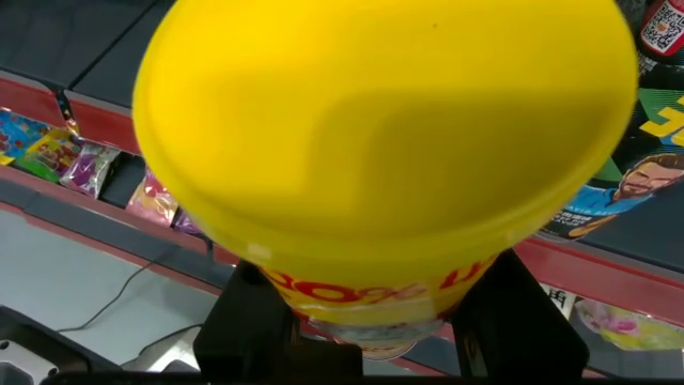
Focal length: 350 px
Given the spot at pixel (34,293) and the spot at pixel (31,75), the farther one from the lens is the spot at pixel (34,293).
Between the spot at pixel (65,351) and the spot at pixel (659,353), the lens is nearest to the spot at pixel (65,351).
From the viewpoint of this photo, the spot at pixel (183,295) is one hundred fourteen centimetres away.
